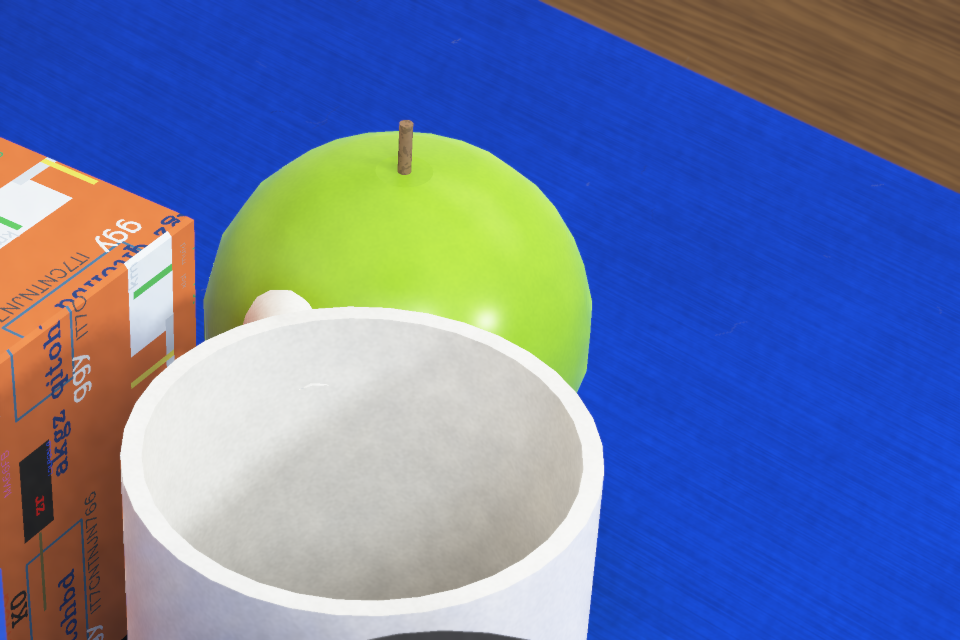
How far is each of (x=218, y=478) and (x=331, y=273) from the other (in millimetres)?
60

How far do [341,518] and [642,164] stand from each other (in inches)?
7.66

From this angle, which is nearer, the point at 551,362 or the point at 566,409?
the point at 566,409

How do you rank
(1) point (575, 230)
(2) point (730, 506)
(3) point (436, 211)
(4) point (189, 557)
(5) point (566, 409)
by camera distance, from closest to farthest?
(4) point (189, 557) → (5) point (566, 409) → (3) point (436, 211) → (2) point (730, 506) → (1) point (575, 230)

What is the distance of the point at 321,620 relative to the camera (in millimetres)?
347

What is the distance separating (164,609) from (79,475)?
0.071 m

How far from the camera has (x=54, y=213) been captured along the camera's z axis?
42.8cm

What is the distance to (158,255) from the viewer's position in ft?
1.394

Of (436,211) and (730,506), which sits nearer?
(436,211)

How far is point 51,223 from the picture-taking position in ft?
1.398

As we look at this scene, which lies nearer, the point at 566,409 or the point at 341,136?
the point at 566,409

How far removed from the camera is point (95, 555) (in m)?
0.442

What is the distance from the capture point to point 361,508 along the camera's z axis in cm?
42.3

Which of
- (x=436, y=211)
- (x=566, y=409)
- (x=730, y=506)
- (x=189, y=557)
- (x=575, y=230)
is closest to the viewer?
(x=189, y=557)

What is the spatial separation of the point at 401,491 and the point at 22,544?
6.2cm

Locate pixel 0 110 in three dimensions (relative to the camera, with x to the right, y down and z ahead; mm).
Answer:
(-111, -49, 600)

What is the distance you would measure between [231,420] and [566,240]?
9.7 centimetres

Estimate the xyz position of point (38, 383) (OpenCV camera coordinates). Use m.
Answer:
(-0.070, 0.010, 0.408)

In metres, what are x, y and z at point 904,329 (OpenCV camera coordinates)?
(0.090, 0.002, 0.550)

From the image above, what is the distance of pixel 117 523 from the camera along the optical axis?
44.5 centimetres

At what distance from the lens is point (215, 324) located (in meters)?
0.471

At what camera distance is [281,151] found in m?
0.593
